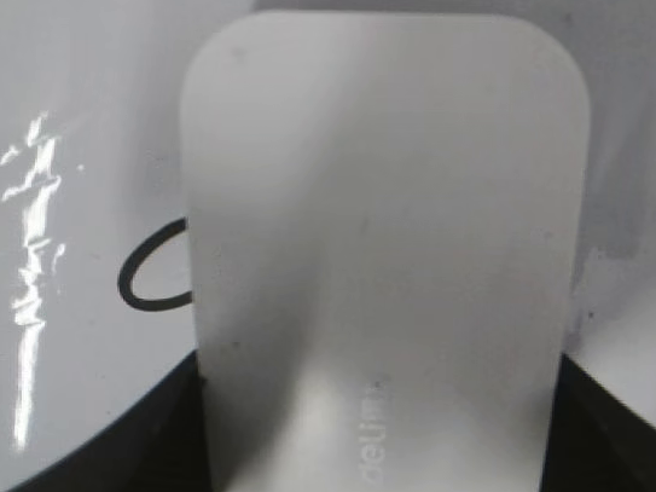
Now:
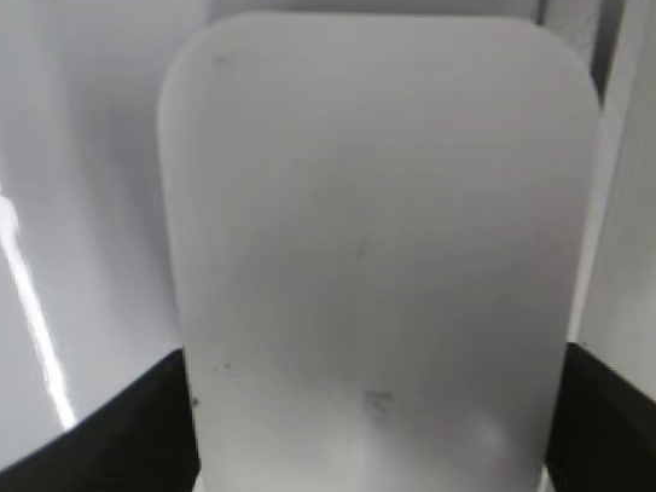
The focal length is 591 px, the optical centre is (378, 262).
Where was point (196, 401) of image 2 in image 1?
moved
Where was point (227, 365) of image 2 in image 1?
moved
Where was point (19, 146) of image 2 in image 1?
out of view
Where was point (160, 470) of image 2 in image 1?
on the gripper
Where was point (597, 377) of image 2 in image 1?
on the gripper
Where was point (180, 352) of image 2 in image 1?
on the gripper
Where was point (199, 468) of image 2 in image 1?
on the gripper
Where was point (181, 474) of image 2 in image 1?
on the gripper
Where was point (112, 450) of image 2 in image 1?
on the gripper
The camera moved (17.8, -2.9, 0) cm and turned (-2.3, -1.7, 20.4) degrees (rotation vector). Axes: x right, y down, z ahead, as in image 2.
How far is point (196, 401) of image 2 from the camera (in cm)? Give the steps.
In image 1: it moved, so can't triangulate
Depth by eye: about 10.6 cm
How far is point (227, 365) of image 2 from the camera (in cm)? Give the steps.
In image 1: it moved, so can't triangulate
Depth by eye: about 10.2 cm
